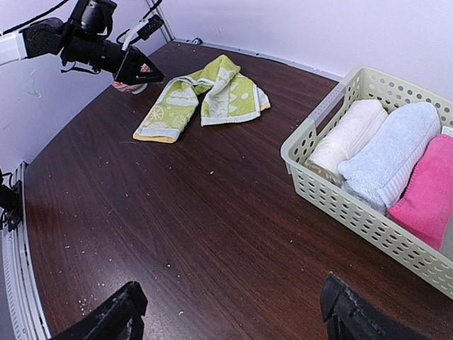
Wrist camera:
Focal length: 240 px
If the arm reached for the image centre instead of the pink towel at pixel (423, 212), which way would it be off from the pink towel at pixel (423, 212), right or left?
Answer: Left.
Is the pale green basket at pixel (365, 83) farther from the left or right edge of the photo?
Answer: Left.
